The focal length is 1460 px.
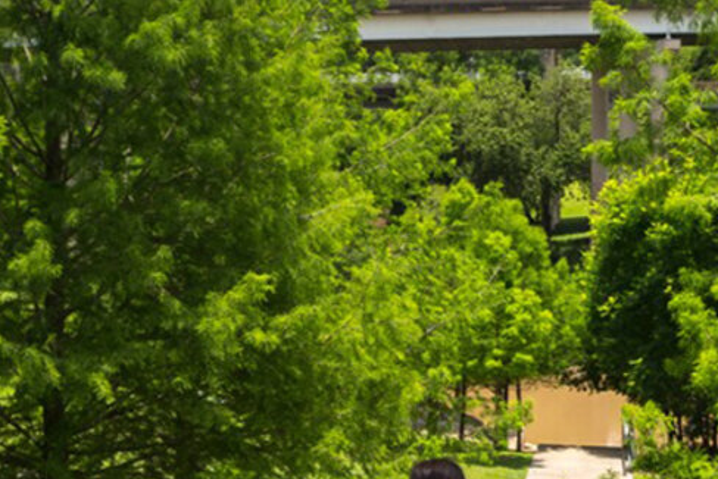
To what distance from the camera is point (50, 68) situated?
1328cm

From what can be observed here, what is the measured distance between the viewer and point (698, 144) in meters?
11.3

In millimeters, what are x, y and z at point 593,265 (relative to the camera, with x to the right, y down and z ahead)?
(6342, 704, 39191)

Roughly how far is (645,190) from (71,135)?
5.61m

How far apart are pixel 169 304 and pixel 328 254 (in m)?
2.97

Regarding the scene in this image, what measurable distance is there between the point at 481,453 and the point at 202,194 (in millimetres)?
10028

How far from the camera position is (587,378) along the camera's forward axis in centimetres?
4148

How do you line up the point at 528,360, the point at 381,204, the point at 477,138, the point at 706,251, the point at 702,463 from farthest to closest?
the point at 477,138 → the point at 528,360 → the point at 706,251 → the point at 381,204 → the point at 702,463

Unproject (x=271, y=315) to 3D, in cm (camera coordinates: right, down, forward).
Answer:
(-82, 72, 1412)

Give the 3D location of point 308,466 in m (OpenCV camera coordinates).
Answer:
(-0.46, 2.14, 13.98)

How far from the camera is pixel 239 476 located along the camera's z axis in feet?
45.5

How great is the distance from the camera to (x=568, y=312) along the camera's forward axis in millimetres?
41705

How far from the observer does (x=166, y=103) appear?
13.5 meters

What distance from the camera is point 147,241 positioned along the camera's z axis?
1341 cm

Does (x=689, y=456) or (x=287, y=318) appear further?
(x=287, y=318)

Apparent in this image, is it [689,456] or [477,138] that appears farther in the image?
[477,138]

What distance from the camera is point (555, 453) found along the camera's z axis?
41.6 metres

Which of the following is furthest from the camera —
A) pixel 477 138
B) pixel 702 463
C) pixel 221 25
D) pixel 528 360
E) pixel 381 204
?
pixel 477 138

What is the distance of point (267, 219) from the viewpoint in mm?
13532

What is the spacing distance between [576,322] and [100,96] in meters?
28.6

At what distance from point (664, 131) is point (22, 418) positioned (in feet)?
22.5

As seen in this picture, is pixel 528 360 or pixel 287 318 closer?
pixel 287 318

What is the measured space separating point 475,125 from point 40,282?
6378 centimetres
